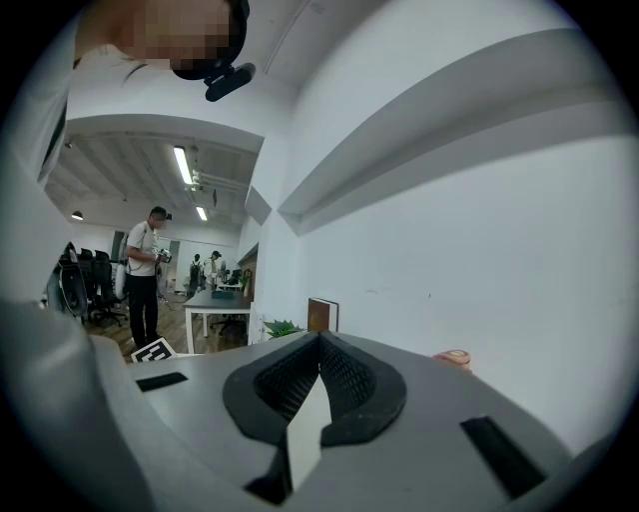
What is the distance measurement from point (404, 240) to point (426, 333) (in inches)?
9.47

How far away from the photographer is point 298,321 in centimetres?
81.8

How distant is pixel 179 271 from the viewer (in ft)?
13.865

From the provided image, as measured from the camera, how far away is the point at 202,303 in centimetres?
118.6

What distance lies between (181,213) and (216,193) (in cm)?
260.9

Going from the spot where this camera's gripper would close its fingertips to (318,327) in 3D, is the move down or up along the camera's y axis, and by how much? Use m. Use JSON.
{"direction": "down", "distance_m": 0.223}

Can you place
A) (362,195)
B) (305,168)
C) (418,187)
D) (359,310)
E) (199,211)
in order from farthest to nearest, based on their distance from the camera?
(199,211) → (305,168) → (362,195) → (359,310) → (418,187)

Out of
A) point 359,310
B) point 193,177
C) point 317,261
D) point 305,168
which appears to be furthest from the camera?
point 193,177

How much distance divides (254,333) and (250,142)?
1.449 metres

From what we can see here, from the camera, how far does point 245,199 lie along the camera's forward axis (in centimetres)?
377.9

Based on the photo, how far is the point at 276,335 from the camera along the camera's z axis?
1.408ft

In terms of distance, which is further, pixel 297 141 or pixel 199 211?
pixel 199 211

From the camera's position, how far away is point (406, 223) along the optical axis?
14.66 inches

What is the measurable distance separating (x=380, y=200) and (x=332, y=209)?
261 mm

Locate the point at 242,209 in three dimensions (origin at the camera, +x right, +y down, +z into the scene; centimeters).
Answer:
(-248.3, -151.3, 438.9)

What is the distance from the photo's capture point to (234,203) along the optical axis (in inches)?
155.84

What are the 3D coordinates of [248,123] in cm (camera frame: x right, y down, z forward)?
(-57.2, -106.1, 90.1)

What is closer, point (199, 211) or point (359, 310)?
point (359, 310)

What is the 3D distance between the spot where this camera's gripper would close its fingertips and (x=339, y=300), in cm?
47.6

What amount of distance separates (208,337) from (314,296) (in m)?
2.331

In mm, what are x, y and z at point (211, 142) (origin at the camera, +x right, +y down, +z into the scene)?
(-1746, -1836, 1763)

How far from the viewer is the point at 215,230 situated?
16.215ft

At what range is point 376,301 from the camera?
1.395 ft

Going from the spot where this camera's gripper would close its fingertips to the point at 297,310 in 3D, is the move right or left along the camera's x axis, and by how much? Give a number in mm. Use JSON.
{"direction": "left", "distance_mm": 127}

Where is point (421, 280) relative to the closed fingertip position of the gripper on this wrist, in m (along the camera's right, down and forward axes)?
(0.253, 0.004, 0.217)

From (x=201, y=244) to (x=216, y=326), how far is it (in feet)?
12.514

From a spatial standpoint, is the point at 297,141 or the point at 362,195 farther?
the point at 297,141
